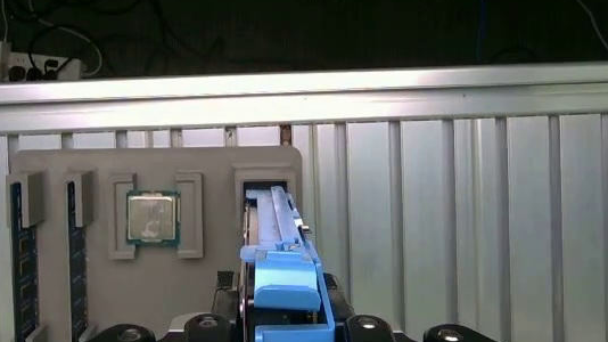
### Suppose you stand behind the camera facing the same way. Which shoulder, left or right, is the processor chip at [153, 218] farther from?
right

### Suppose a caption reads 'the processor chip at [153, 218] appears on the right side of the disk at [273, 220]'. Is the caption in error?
yes

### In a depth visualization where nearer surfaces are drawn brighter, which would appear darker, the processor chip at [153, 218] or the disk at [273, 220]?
the processor chip

